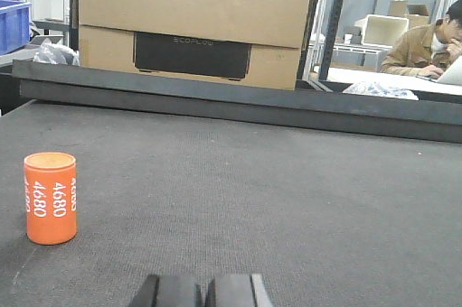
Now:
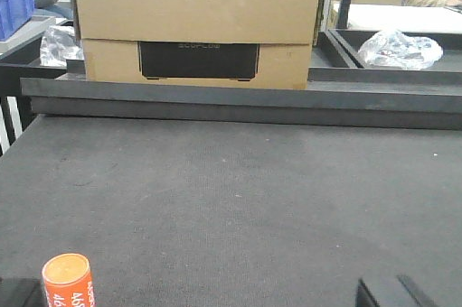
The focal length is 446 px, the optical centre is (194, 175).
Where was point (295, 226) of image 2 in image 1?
[285, 187]
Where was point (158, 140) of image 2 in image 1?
[147, 124]
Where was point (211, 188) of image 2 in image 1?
[199, 157]
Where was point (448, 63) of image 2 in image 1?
hidden
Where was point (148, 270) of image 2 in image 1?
[133, 204]
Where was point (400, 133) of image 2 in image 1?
[384, 138]
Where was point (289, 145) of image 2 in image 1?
[277, 137]
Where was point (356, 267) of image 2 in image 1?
[348, 218]
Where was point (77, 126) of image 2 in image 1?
[65, 110]
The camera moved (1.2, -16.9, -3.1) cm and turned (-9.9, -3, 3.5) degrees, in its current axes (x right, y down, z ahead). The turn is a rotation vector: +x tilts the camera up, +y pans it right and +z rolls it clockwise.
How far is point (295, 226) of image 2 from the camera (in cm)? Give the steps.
Match in image 1: (285, 187)
Lens distortion: small
Corrected for the turn = (285, 187) rotated by (9.9, 3, -3.5) degrees = (309, 103)
Parallax in y = 103 - 226 = -123 px
Pixels from centre = 103 - 175 = -72 px
Depth = (focal length * move down - pixels from centre * move ahead) / parallax = (446 * (-16.9) - (-72) * (-3.1)) / (-123) = (-7537.4 - 223.2) / (-123) = -7760.6 / (-123) = 63.1 cm
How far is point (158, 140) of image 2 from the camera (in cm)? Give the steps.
Match in image 1: (147, 124)
Lens distortion: small
Corrected for the turn = (147, 124) rotated by (9.9, 3, -3.5) degrees = (164, 46)
Parallax in y = 46 - 140 = -94 px
Pixels from centre = 46 - 175 = -129 px
Depth = (focal length * move down - pixels from centre * move ahead) / parallax = (446 * (-16.9) - (-129) * (-3.1)) / (-94) = (-7537.4 - 399.9) / (-94) = -7937.3 / (-94) = 84.4 cm
